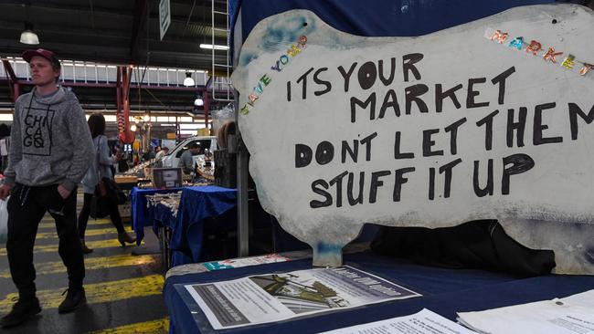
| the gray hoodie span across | 0.56 meters. |
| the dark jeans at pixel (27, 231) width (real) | 0.46 meters. |
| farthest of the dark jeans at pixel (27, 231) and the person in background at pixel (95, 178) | The person in background. |
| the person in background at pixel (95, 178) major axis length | 1.56 meters. |
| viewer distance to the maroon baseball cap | 3.00 meters. |
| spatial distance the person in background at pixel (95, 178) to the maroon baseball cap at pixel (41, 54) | 2.19 meters. |
